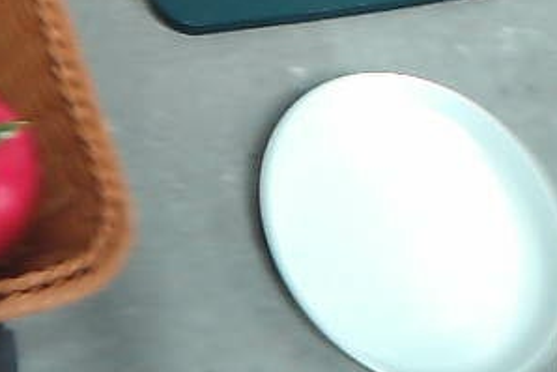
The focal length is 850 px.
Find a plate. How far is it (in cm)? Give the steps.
Position in the image: (417, 230)
Endpoints: (292, 107), (544, 360)
Apparent span = √((544 − 292)² + (360 − 107)²) = 357 px
Physical span ≈ 19.2 cm
Distance = focal length × physical span / apparent span = 850 × 19.2 / 357 = 45.7 cm
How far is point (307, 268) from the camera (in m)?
0.44
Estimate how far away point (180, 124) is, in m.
0.46
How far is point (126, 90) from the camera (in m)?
0.45
